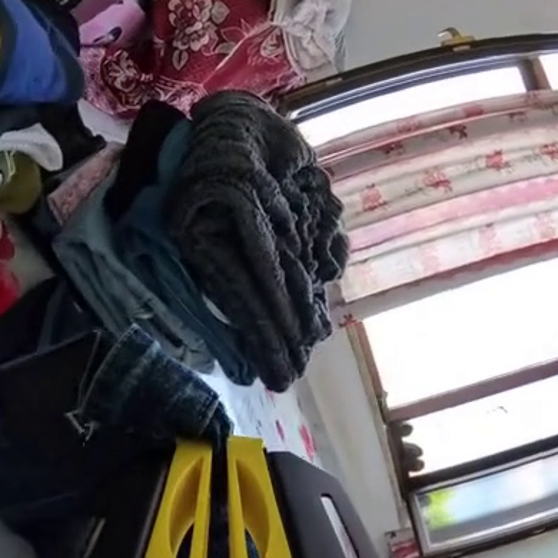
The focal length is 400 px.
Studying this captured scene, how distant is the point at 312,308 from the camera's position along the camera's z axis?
21.58 inches

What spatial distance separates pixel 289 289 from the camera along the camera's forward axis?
20.99 inches

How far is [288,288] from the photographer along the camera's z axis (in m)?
0.532

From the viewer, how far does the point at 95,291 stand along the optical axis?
488 mm

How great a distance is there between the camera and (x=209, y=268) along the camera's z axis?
19.17 inches

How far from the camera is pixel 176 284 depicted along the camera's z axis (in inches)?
20.14

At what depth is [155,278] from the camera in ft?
1.696

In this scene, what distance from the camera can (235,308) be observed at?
516mm
